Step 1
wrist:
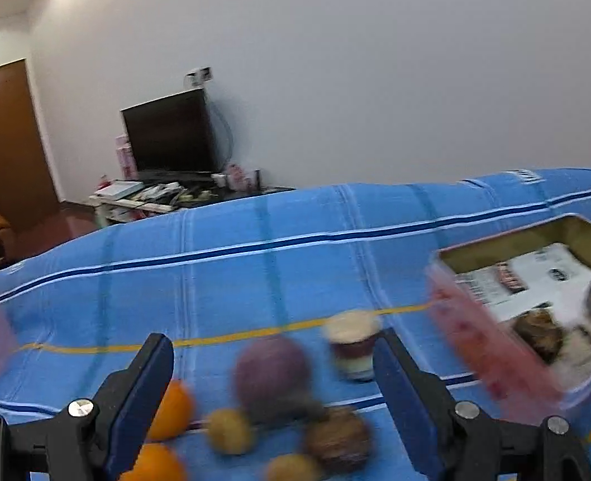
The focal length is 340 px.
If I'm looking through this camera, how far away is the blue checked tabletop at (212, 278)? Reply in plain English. 0.9 ft from the camera.
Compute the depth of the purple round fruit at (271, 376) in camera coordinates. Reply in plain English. Its depth is about 0.5 ft.
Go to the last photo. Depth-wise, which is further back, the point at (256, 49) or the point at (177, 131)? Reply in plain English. The point at (177, 131) is more distant.
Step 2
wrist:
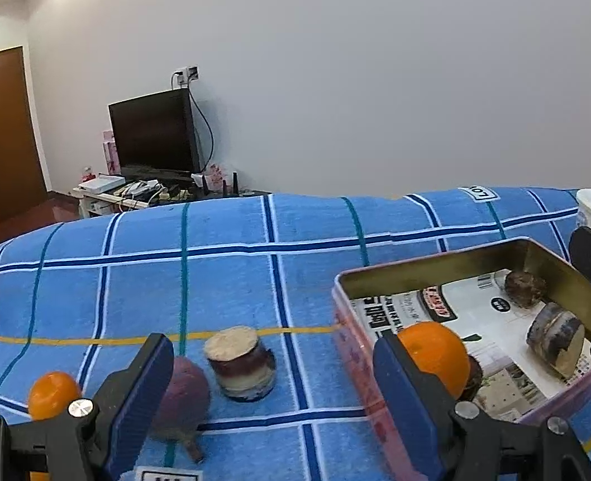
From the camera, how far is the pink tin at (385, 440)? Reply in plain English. Maybe 0.5 ft.
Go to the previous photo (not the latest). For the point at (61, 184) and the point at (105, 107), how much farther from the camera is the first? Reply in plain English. Depth difference is 4.3 ft.
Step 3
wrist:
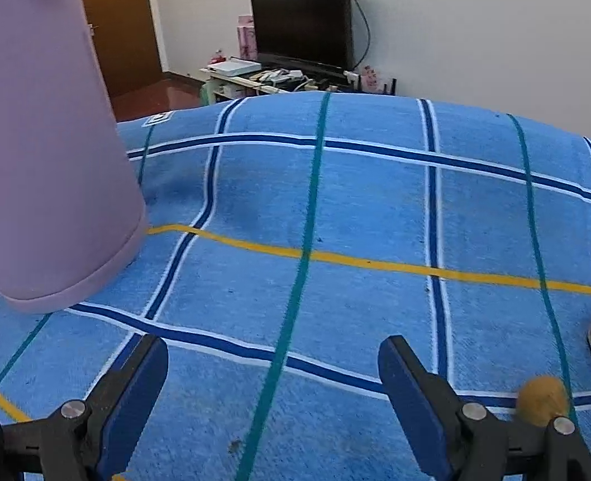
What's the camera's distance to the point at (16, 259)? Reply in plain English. Estimated at 0.5 ft.
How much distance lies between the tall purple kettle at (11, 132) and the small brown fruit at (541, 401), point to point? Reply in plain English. Approximately 0.9 ft.
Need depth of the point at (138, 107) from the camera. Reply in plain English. Estimated at 10.3 ft.
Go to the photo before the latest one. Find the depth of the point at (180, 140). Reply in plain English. Somewhere near 5.4 ft.
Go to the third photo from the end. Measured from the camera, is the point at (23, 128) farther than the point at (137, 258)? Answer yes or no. Yes
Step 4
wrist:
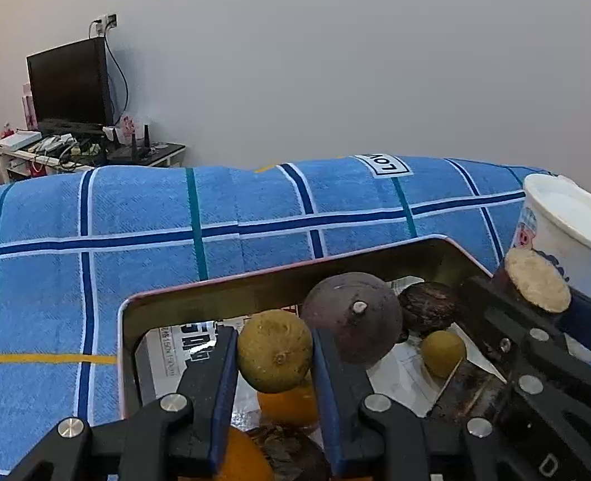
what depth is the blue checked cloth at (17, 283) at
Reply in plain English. 0.6 ft from the camera.
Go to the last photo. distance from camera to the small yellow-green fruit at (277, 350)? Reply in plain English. It's roughly 0.3 ft from the lens.
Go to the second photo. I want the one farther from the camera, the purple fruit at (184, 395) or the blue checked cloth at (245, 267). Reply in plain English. The blue checked cloth sits farther back.
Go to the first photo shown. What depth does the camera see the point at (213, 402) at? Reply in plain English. 0.7 ft.
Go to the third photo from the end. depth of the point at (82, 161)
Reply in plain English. About 9.0 ft from the camera.
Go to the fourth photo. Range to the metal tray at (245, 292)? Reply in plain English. Maybe 0.6 ft.
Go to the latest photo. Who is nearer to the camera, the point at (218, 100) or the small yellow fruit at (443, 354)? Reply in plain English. That's the small yellow fruit at (443, 354).
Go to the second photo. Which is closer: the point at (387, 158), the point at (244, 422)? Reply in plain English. The point at (244, 422) is in front.
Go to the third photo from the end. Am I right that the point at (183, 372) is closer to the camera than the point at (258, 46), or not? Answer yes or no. Yes
